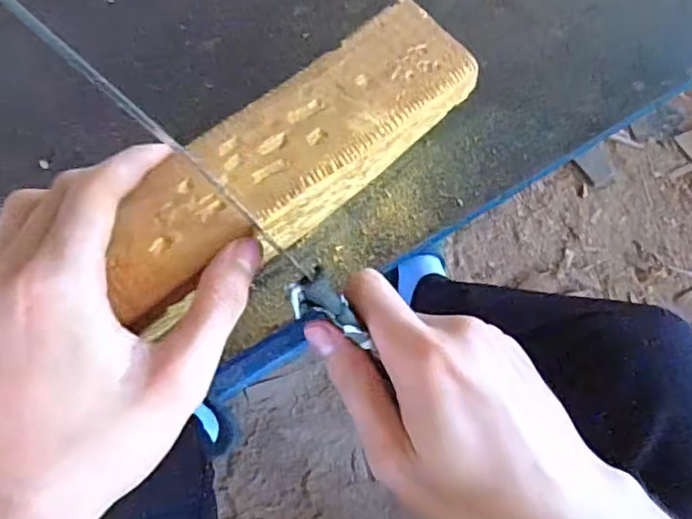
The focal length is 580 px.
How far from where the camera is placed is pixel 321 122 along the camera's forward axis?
0.257 metres

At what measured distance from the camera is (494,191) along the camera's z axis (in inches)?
11.16

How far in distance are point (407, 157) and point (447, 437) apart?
0.466 ft

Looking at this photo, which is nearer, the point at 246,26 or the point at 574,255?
the point at 246,26

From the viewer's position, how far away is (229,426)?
3.151 ft

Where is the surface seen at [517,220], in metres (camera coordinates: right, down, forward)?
(0.326, -0.074, 1.088)

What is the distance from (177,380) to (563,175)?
1.056 m

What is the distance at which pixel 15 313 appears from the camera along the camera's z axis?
7.93 inches

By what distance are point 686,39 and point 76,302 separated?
32.1cm

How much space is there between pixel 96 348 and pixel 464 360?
0.439ft

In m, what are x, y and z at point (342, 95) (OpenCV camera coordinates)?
(-0.001, -0.073, 0.261)

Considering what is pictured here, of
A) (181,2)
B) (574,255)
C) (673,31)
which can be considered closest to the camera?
(673,31)

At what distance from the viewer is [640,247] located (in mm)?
1048

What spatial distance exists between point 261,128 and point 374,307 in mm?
92

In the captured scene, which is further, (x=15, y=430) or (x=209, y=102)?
(x=209, y=102)

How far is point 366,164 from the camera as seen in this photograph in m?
0.267

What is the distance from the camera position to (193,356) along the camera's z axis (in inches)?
8.46

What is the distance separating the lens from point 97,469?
0.208 metres

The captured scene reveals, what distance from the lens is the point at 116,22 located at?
1.147ft

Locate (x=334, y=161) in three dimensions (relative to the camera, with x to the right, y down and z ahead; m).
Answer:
(-0.005, -0.042, 0.252)

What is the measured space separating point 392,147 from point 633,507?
7.29 inches

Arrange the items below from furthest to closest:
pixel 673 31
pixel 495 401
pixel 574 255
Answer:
pixel 574 255
pixel 673 31
pixel 495 401

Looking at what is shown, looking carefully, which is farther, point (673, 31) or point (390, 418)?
point (673, 31)
